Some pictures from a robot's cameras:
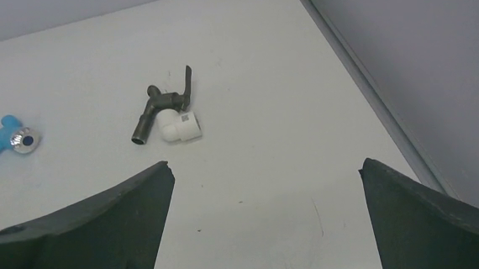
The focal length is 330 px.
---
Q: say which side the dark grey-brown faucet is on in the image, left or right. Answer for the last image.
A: left
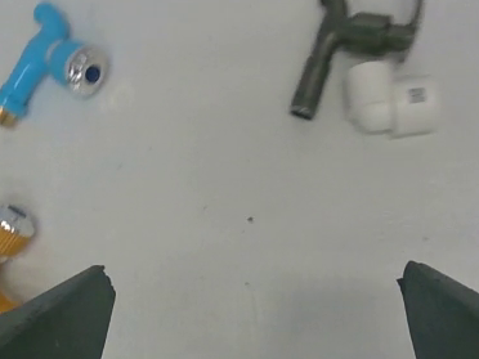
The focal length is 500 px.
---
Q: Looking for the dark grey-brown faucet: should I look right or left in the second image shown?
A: right
